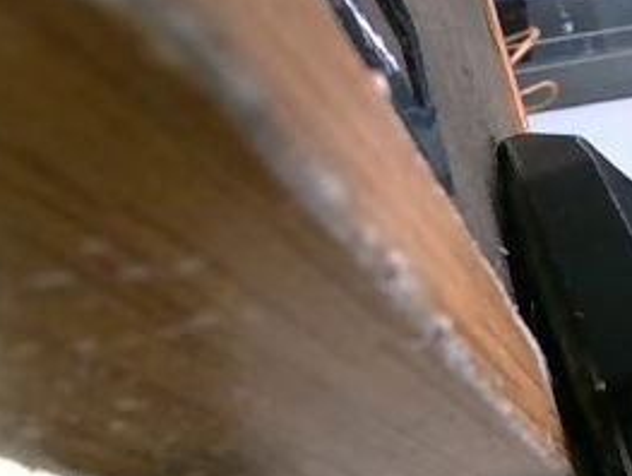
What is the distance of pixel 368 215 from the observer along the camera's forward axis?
0.044 meters

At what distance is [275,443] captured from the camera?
0.204ft

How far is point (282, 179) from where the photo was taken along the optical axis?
3.9cm

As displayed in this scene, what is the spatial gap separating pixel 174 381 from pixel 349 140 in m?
0.018

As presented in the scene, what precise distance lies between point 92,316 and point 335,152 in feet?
0.048

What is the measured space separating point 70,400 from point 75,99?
0.024 meters

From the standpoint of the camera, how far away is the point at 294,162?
39mm

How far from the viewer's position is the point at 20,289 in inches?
1.73

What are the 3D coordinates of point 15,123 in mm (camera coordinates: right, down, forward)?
(-11, -4, 35)

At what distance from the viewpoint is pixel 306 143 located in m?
0.039

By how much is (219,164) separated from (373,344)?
0.058ft

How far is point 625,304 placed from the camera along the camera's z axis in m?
0.066

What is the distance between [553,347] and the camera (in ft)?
0.220

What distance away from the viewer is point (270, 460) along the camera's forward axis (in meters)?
0.065

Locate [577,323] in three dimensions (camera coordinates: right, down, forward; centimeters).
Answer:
(1.8, 0.6, 6.6)

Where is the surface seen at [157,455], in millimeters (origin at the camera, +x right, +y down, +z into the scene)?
(-10, 13, 62)
